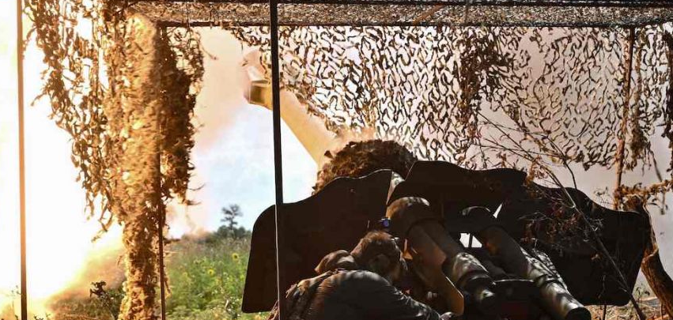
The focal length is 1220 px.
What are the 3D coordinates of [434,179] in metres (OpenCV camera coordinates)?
(0.49, 0.10, 6.12)

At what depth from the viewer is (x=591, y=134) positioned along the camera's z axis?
8.14 m

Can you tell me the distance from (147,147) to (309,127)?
2.53 m

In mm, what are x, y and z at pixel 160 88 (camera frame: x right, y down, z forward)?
(-1051, -429, 7558)

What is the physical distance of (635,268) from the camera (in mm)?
7143

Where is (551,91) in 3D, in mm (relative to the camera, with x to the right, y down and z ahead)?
(1424, -460, 8027)

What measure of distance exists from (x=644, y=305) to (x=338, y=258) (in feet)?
21.6

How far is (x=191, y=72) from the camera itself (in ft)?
25.7

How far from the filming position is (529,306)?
216 inches

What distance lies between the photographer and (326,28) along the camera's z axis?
7709 millimetres

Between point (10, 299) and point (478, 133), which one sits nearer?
point (478, 133)

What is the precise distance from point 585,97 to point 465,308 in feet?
10.2

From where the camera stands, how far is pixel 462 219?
612 cm

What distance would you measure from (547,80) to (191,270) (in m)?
10.7

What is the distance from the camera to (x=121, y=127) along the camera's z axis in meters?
7.43

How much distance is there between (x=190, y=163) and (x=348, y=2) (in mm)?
1410

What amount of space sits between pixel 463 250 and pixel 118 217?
8.34ft

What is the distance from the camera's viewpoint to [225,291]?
16.6m

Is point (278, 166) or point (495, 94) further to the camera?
point (495, 94)

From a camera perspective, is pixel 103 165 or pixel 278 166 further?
pixel 103 165

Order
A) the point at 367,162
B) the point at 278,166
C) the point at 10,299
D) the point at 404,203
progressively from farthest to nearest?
1. the point at 10,299
2. the point at 367,162
3. the point at 404,203
4. the point at 278,166

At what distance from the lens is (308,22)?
782cm

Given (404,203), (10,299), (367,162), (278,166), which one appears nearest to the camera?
(278,166)
